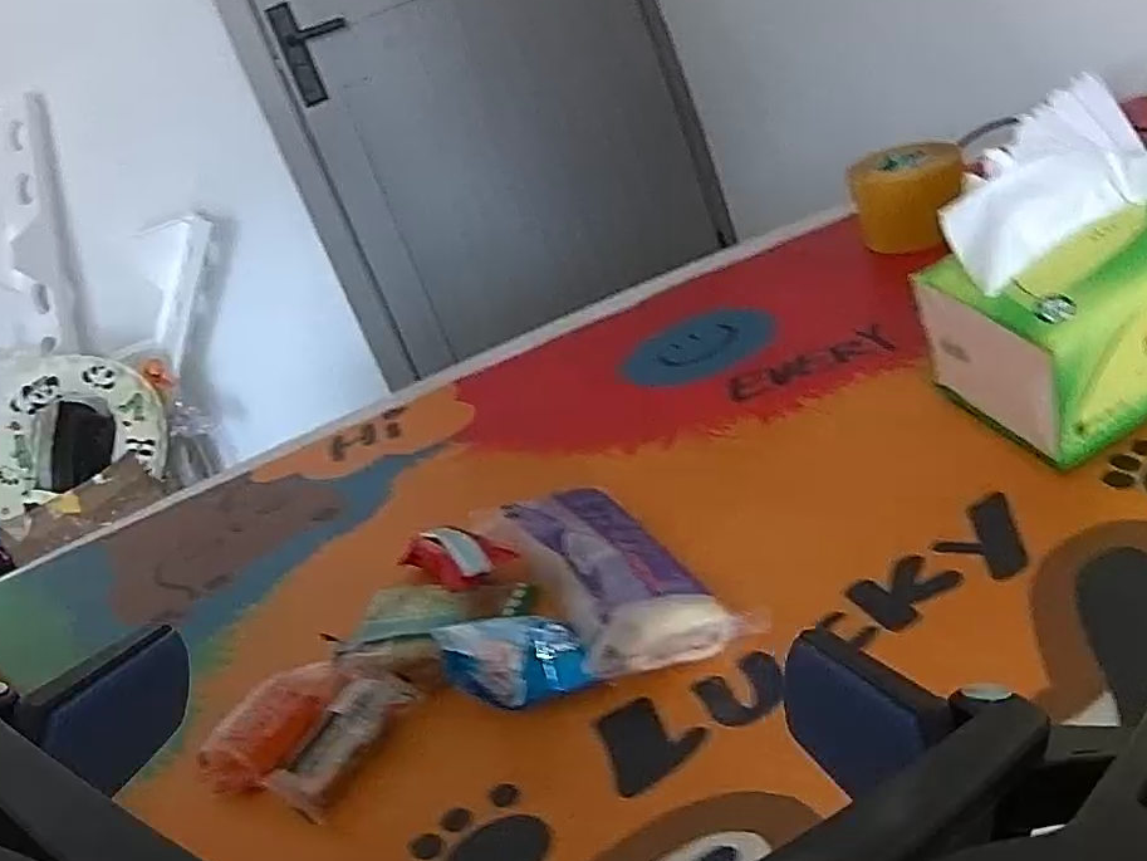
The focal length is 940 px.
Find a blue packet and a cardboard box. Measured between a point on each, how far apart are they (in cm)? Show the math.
Blue packet: at (505, 660), depth: about 30.7 cm
Cardboard box: at (1141, 309), depth: about 28.5 cm
Difference across the image: about 26.6 cm
Depth difference = 30.7 - 28.5 = 2.2 cm
Distance = sqrt(difference across the image^2 + depth difference^2) = sqrt(26.6^2 + 2.2^2) = 26.7 cm
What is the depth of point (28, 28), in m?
1.702
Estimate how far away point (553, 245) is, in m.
2.071
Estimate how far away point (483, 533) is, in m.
0.403
